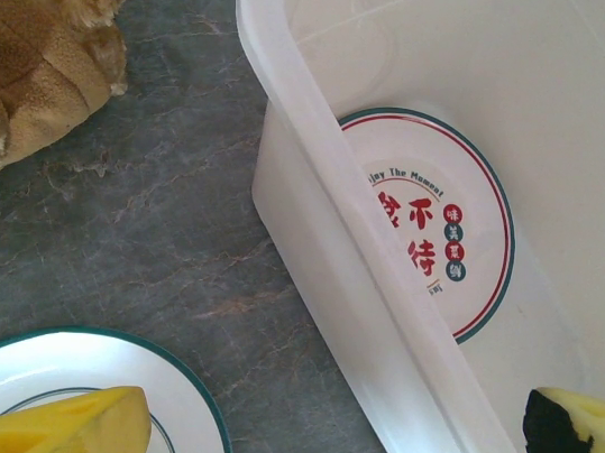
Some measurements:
From the wrist cam's point of view, where is the plastic bin @ (561, 74) relative to the gripper's aim, horizontally and vertically (centimetres)? Round it.
Right: 15 cm, up: 5 cm
how much to nudge the hand left or right for the plush toy @ (47, 43)
Report lengths in centimetres. Round it.
Left: 14 cm
For alignment with the plate @ (439, 192), is a rightward move of the end effector required?
Yes
According to the camera on the gripper, do we move up or down to point at the plush toy @ (47, 43)?
Up
